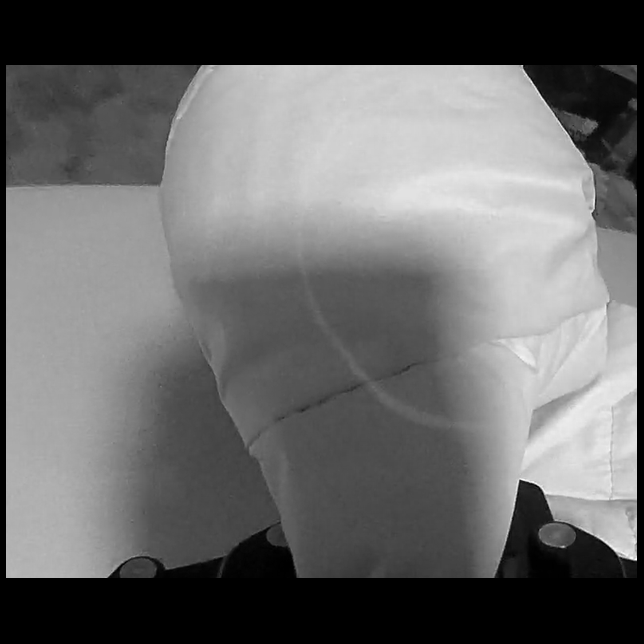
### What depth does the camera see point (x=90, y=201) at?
349 millimeters

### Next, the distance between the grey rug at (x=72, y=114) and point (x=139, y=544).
1037 millimeters

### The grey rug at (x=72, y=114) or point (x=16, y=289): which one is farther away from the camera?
The grey rug at (x=72, y=114)

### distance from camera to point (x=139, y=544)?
228 millimeters

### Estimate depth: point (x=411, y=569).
72 millimeters

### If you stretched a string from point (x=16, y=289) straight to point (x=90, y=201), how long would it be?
95 millimeters

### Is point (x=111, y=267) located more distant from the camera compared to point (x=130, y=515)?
Yes

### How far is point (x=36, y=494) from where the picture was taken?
226 millimeters

